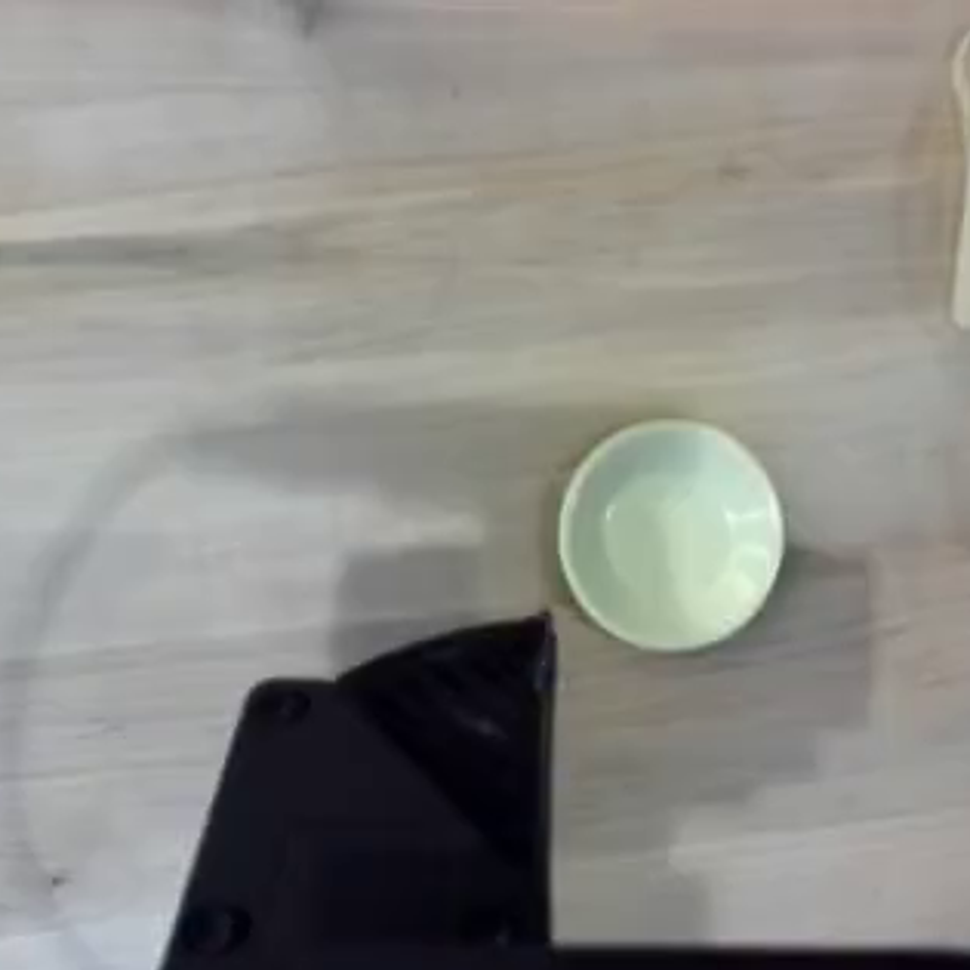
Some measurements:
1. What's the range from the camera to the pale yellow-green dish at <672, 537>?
It's 398 mm away.
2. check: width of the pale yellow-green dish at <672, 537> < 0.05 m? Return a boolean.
false
